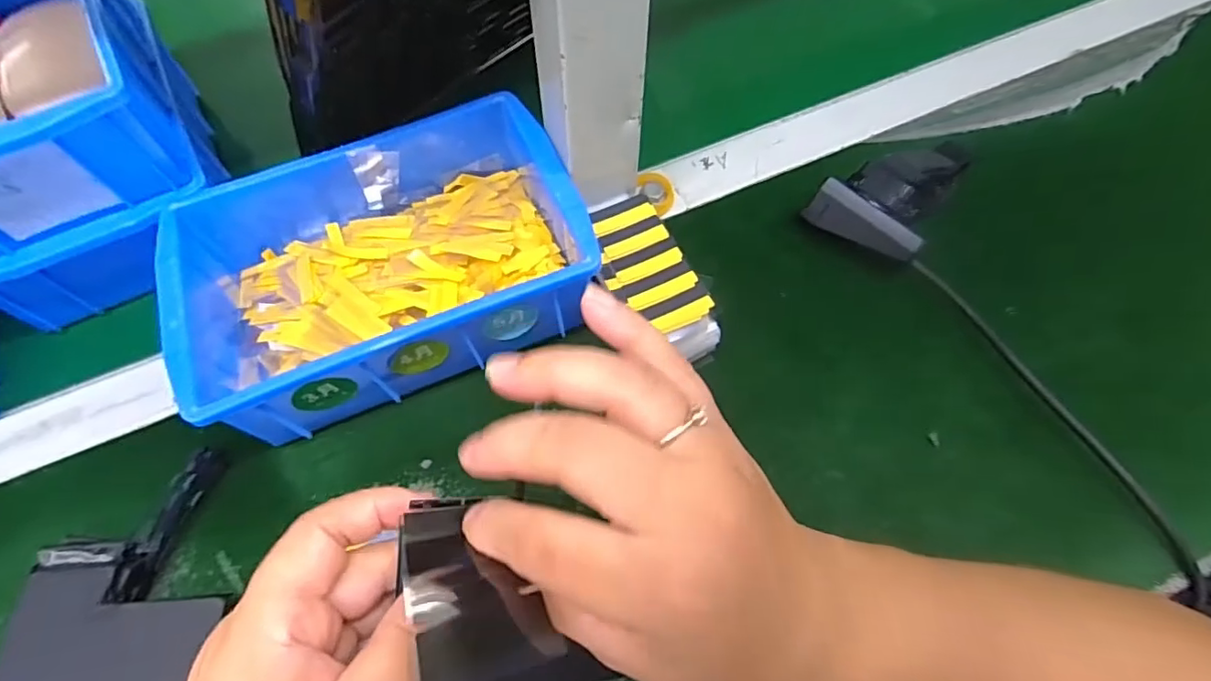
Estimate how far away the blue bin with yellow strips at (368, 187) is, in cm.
31.6
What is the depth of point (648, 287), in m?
0.302
